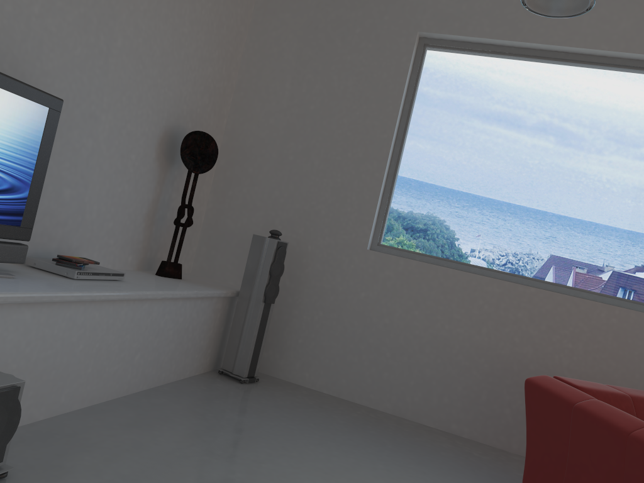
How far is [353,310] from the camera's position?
4.46 metres

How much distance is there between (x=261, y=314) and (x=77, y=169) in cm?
165

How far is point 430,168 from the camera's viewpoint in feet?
14.8

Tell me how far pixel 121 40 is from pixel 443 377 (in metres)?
3.24

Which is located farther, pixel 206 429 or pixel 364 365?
pixel 364 365

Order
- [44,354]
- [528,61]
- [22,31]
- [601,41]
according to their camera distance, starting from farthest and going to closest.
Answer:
[528,61] → [601,41] → [22,31] → [44,354]

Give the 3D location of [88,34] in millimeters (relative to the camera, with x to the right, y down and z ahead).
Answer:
(-1359, -1205, 3252)

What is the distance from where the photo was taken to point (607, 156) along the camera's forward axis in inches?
162

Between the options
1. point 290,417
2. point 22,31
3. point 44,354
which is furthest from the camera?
point 290,417

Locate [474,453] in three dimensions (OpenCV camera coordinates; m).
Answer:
(1.04, 1.45, 3.80)

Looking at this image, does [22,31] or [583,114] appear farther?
[583,114]

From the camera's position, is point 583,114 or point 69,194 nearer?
point 69,194

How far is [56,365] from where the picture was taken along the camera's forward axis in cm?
273

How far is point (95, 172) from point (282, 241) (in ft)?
4.65

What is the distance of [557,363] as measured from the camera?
399 centimetres

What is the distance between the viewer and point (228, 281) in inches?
189

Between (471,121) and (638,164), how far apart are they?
1.24 meters

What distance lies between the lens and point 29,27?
2.87 m

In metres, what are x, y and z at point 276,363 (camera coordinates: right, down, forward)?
(-0.38, 1.01, 4.61)

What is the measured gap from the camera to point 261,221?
4.76 m

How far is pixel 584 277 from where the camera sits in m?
4.10

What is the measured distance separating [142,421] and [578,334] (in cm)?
297

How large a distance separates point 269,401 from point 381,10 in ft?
10.6
